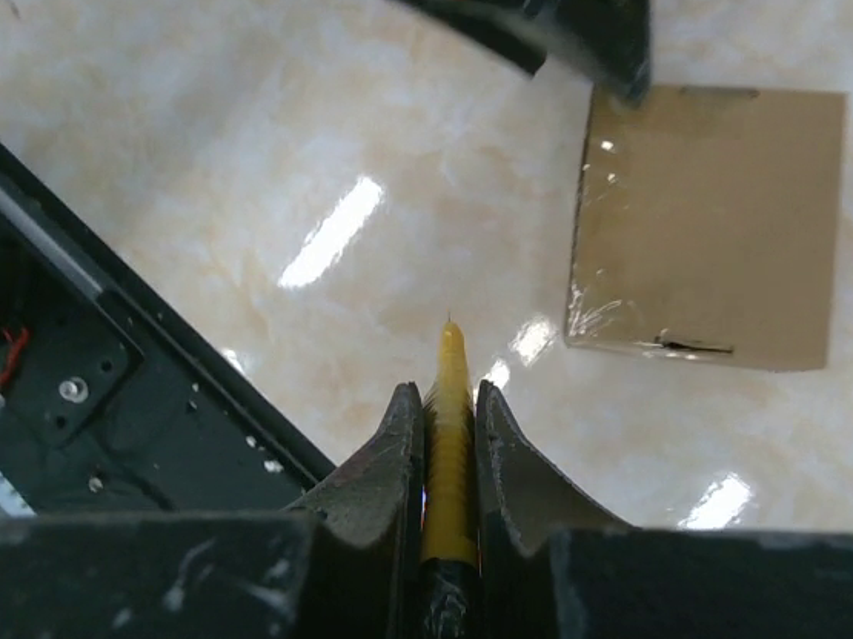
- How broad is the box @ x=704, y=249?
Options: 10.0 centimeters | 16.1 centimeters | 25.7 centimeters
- 10.0 centimeters
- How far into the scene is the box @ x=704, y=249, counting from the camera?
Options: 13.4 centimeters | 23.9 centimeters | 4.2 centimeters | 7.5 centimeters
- 23.9 centimeters
